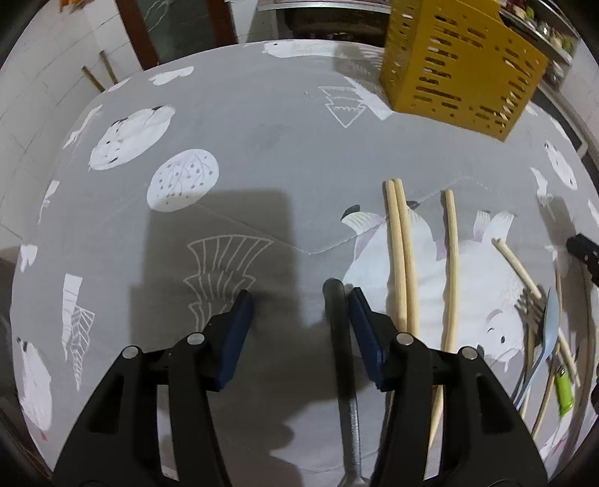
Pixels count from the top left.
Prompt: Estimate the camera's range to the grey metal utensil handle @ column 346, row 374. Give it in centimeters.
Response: Maybe 10.1 centimeters.

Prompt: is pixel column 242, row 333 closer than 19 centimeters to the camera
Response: Yes

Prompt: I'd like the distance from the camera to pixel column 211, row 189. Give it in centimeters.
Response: About 14.9 centimeters.

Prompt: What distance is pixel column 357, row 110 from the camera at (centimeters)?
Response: About 17.5 centimeters.

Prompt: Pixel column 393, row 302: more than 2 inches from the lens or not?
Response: Yes

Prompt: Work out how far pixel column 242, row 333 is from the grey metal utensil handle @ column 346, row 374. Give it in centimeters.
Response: Around 5.6 centimeters, point to point.

